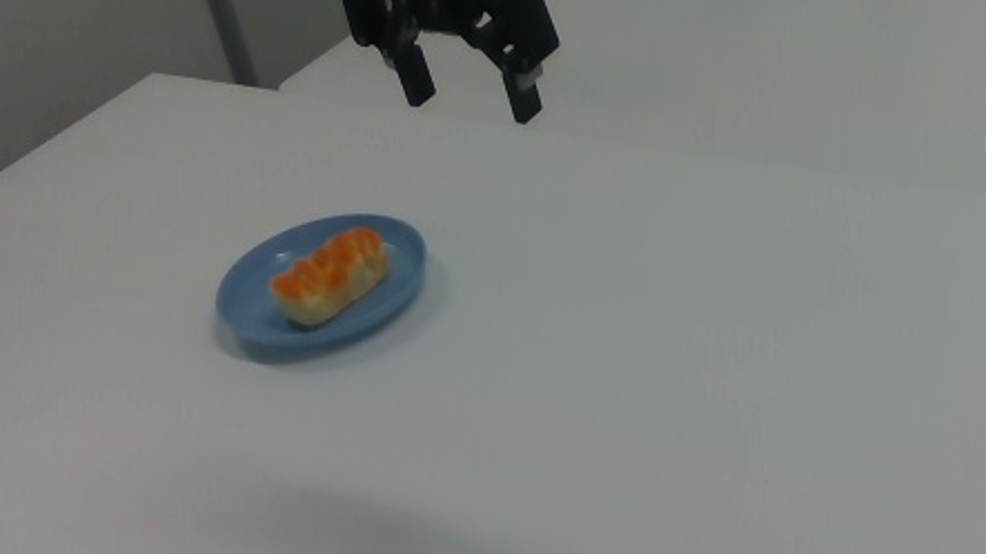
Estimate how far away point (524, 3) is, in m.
0.817
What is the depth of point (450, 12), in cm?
82.3
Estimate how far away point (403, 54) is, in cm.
89.1
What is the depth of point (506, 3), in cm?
80.2
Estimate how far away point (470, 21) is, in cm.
82.7
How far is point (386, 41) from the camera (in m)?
0.880
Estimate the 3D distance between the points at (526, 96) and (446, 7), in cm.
7.4
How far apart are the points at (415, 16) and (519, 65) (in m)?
0.077
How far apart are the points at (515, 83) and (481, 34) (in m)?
0.038
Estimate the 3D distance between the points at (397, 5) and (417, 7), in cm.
1.2
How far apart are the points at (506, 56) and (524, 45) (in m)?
0.020
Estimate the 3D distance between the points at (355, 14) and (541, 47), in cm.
14.1
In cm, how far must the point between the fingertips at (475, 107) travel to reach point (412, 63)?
5.2
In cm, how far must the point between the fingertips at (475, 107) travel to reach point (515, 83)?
5.7
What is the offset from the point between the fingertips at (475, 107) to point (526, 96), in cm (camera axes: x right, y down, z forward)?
3.9, -0.3, -4.2
